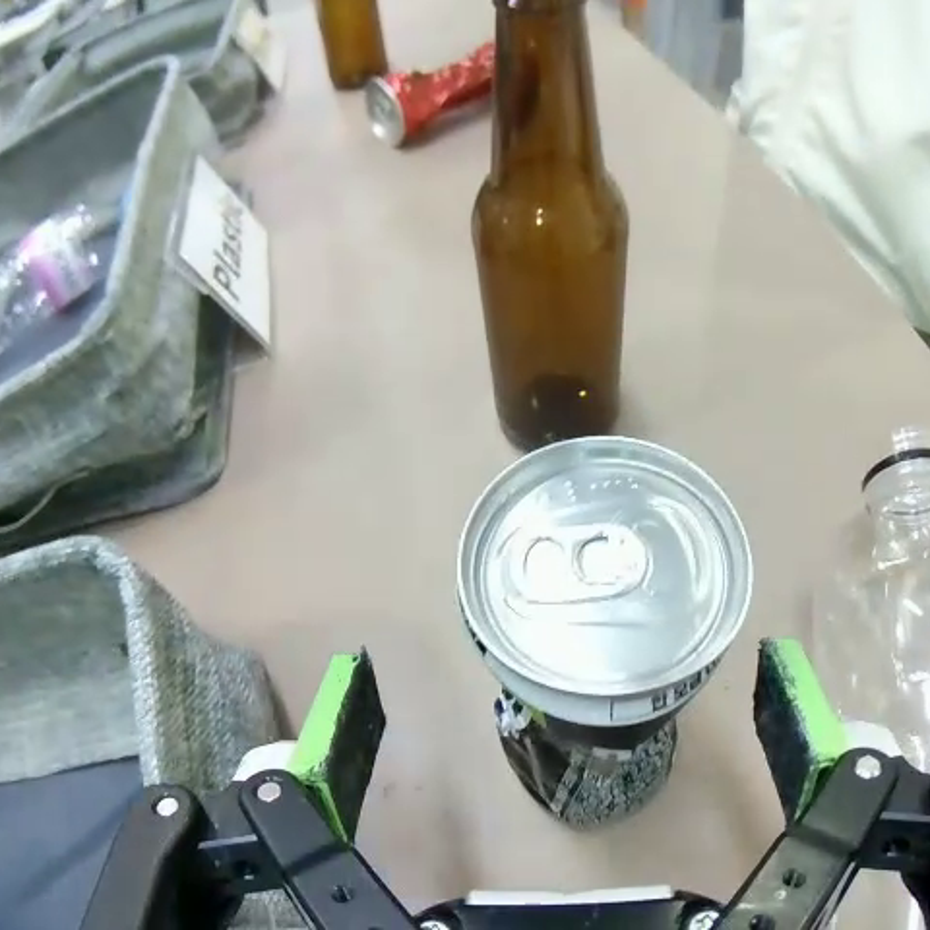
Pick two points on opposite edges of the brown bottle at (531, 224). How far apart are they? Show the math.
Actual span ≈ 5.1 cm
Endpoints: (473, 224), (626, 224)
Apparent span = 626 - 473 = 153 px
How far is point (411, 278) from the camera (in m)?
0.377
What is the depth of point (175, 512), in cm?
29.3
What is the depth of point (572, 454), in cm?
14.2
